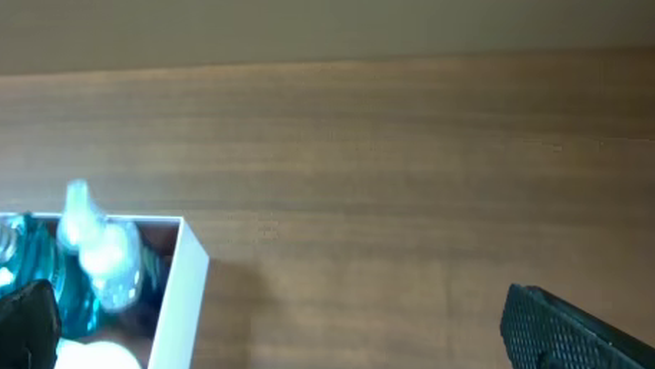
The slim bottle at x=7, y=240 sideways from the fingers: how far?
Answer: 21.8 cm to the left.
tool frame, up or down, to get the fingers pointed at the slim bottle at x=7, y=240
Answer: Down.
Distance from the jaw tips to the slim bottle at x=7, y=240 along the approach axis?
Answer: About 21.2 cm.
